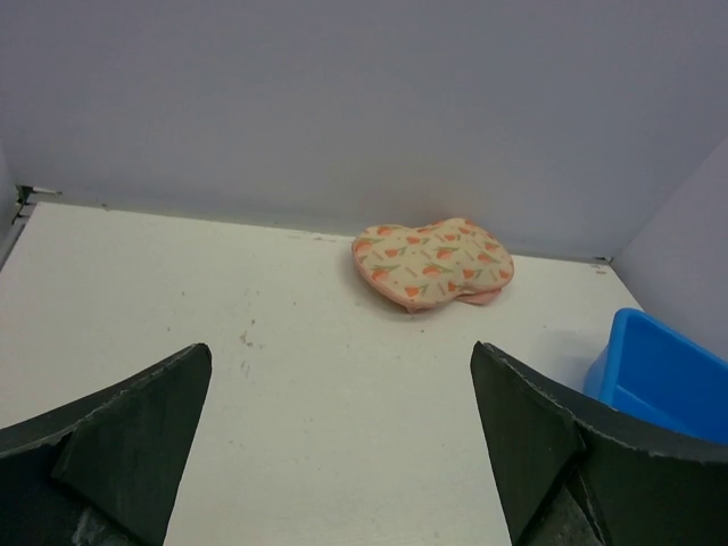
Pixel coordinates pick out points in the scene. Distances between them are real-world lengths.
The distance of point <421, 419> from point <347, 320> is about 18 centimetres.
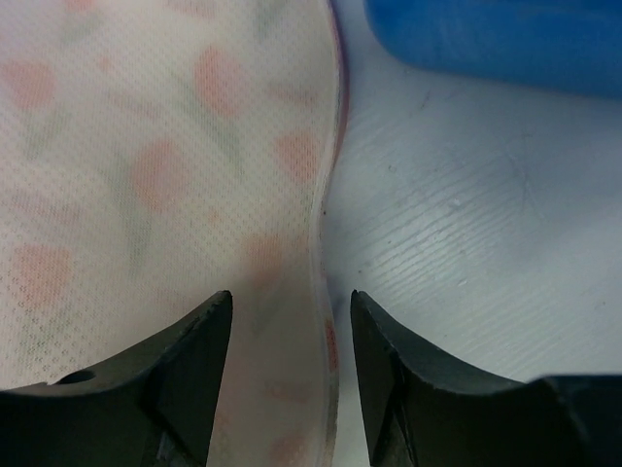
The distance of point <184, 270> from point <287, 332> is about 5 centimetres.
